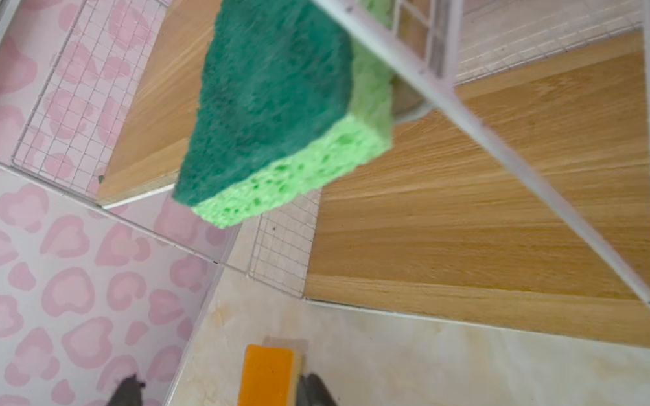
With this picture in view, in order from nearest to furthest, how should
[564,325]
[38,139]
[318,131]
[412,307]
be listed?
[318,131] < [564,325] < [412,307] < [38,139]

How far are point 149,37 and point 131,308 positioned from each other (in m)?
0.381

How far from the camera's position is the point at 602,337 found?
0.299 meters

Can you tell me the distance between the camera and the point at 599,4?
1.227 feet

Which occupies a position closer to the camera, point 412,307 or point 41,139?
point 412,307

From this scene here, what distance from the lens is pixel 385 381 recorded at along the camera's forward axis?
0.393 m

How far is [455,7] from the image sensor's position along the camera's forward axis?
0.403 feet

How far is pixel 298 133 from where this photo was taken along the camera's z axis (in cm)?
10.2

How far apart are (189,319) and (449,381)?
45.1cm

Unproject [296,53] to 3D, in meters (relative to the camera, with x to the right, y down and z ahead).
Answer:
(-0.008, -0.037, 0.114)

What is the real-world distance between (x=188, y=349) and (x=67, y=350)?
0.173m

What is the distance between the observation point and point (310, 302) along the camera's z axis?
0.478 m

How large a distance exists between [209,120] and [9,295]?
1.826 feet

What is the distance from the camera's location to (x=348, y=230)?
17.94 inches

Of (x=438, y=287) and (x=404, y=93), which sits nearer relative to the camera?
(x=404, y=93)

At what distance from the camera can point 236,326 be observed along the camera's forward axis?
0.548m

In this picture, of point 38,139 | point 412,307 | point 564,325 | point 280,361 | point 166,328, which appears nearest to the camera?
point 564,325

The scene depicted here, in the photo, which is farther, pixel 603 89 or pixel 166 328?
pixel 166 328

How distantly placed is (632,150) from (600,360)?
0.120 metres

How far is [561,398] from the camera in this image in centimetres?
31.6

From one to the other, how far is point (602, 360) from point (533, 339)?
36 mm

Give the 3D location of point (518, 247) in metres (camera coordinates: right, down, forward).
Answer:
(0.124, 0.025, 0.344)

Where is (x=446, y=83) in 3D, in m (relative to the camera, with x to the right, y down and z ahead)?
(0.028, -0.027, 0.113)
